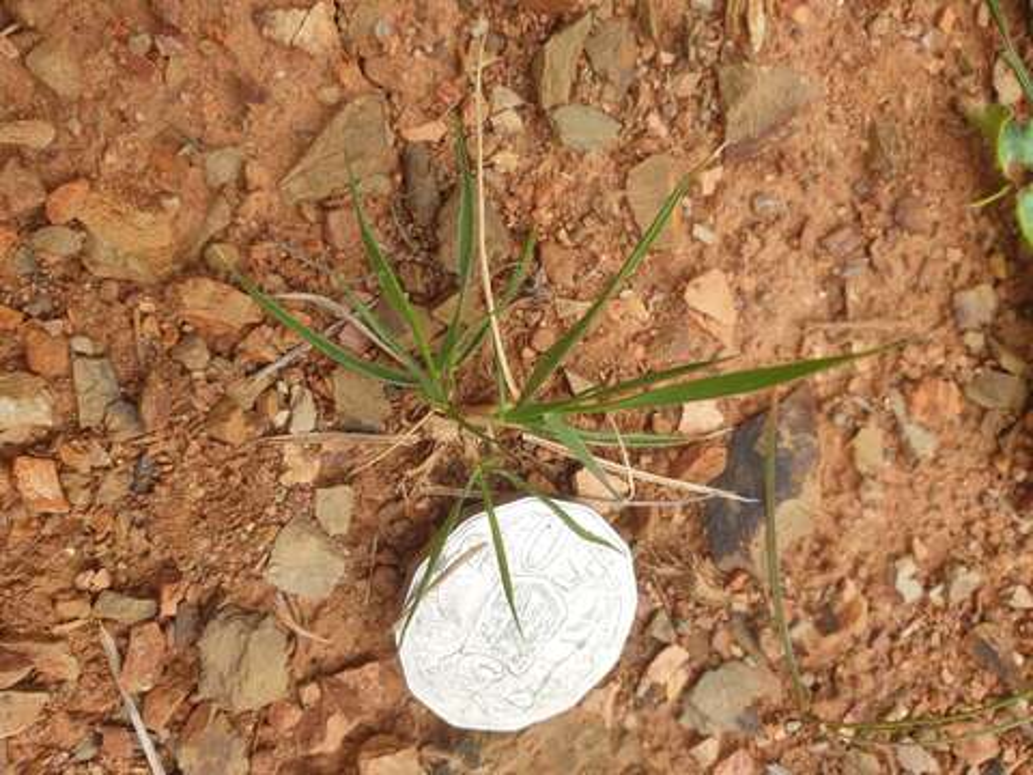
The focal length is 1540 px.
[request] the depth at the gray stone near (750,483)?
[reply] Around 20.8 cm.
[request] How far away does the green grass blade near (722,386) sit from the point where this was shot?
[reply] It's about 16.7 cm away.
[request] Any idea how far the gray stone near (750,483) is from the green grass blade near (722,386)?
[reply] ~4.4 cm
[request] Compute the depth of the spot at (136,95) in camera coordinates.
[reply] That's 19.5 cm.
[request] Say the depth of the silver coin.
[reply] Estimated at 19.8 cm.
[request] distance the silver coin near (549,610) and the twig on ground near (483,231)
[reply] Best guess: 4.9 cm.
